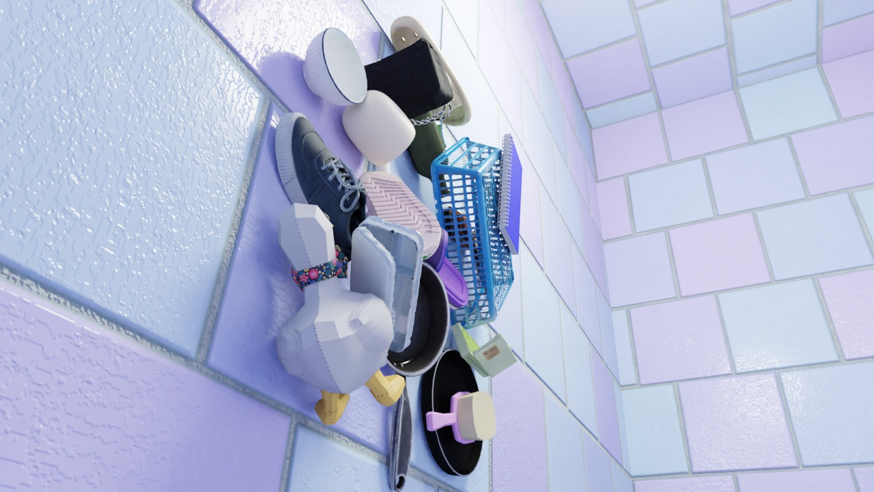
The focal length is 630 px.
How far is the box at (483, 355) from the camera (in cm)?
124.7
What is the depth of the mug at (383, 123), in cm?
103.7
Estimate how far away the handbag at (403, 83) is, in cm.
112.6
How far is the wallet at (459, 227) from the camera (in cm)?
138.3
